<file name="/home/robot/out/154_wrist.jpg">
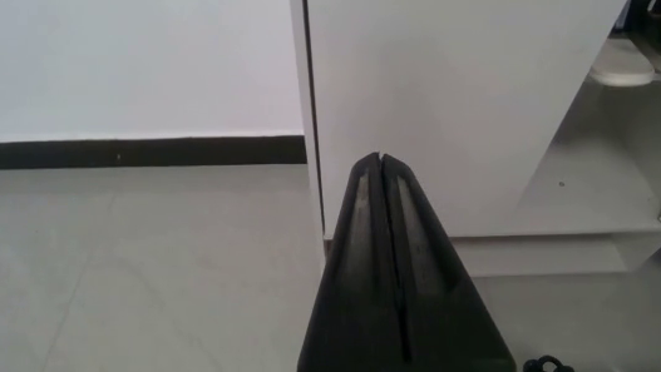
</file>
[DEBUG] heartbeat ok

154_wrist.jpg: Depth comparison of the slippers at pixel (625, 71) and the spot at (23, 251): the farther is the spot at (23, 251).
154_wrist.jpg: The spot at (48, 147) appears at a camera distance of 83.2 cm.
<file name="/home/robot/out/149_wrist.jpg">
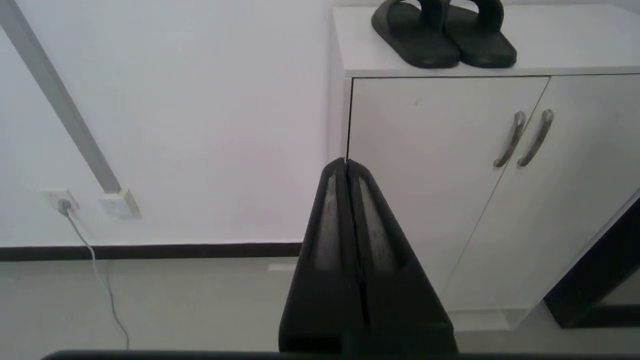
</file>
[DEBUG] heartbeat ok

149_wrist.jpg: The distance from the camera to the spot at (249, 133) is 83.2 cm.
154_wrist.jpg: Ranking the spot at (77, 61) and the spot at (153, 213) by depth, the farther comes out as the spot at (153, 213).
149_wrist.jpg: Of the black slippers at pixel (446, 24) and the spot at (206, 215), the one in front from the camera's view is the black slippers at pixel (446, 24).
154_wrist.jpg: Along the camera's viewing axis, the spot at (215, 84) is 73.9 cm out.
